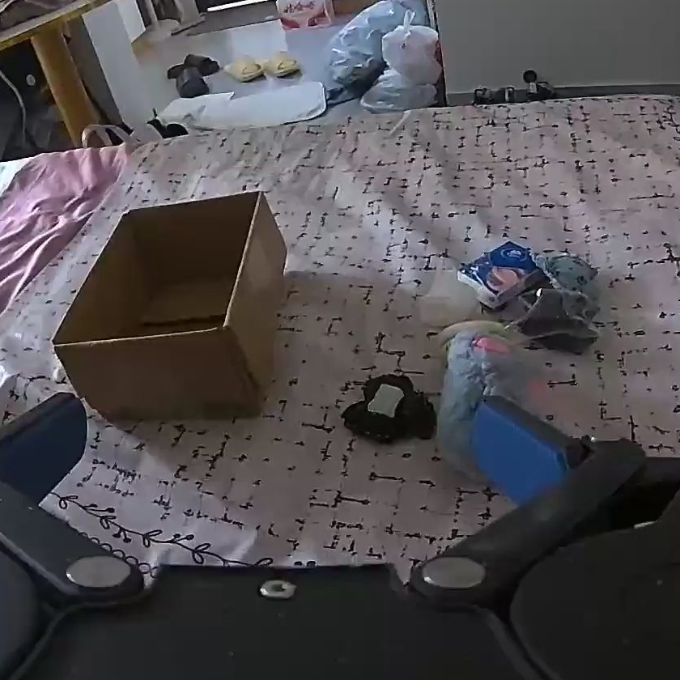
Claim one says the cardboard box located at (137, 305) is the smaller object; claim two says the blue packet located at (501, 272) is the smaller object. Which is right, claim two or claim one? claim two
Panning which way, right or left, would carry the blue packet located at (501, 272) out of view before it ever reaches the centre? left
If the image were rotated by four quarter turns, would the cardboard box located at (137, 305) sit on the left or right? left
If I add a logo on one half, which half makes it overlap the blue packet located at (501, 272), left or right? right
